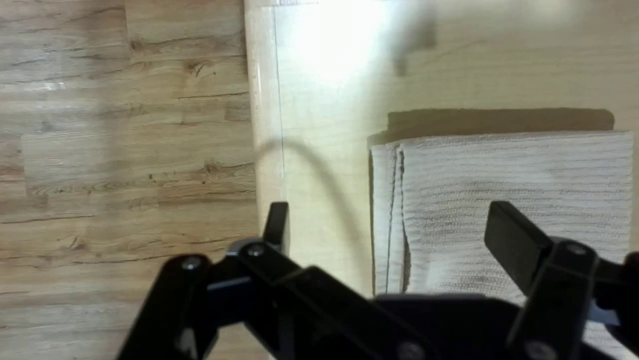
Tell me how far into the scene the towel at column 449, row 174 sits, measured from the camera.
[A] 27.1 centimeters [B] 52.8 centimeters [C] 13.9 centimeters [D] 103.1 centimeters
[A] 27.1 centimeters
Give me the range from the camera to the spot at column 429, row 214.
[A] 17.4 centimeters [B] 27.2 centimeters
[B] 27.2 centimeters
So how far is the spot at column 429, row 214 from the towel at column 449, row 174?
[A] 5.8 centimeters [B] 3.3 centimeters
[B] 3.3 centimeters
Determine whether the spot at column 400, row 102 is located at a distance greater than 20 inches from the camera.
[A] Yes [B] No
[B] No
